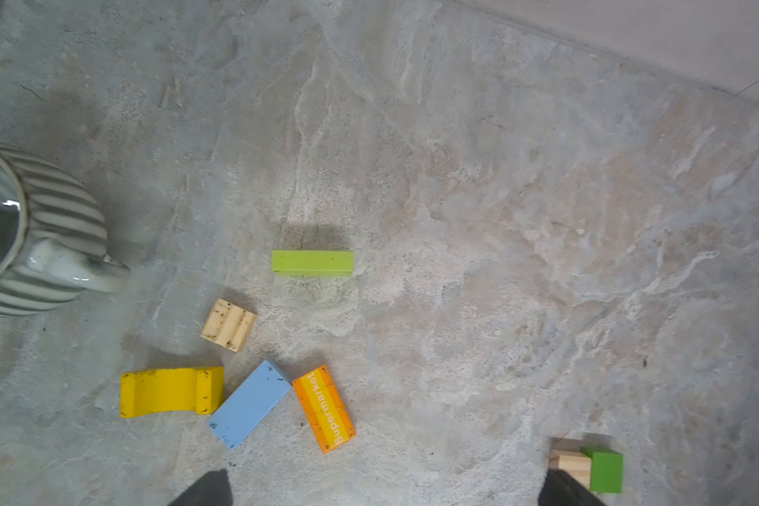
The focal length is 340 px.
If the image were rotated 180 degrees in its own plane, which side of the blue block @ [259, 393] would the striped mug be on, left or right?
right
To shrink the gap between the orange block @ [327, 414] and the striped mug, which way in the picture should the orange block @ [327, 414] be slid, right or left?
left
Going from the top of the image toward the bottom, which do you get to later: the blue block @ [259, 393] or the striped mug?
the blue block
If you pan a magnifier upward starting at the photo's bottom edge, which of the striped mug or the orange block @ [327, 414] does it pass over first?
the orange block
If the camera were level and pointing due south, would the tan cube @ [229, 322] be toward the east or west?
east
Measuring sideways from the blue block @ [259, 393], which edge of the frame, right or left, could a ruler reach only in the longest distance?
right
